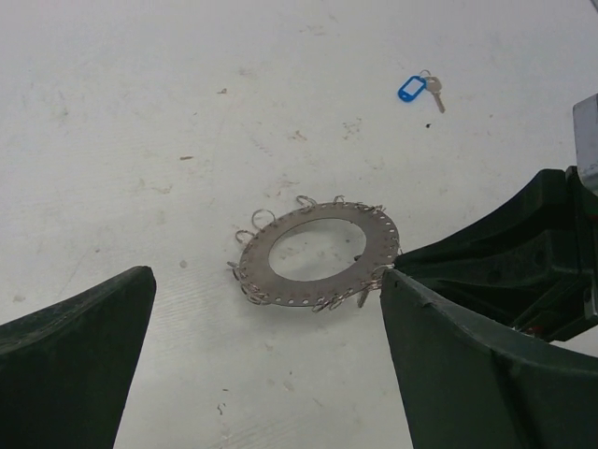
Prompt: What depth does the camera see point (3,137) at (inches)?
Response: 14.3 in

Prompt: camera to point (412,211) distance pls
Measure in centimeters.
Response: 45.6 cm

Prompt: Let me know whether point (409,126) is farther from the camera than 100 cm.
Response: no

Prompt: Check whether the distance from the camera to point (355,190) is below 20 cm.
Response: no

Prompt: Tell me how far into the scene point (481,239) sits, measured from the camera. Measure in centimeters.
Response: 24.0 cm

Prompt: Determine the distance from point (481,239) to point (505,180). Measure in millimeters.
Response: 313 mm

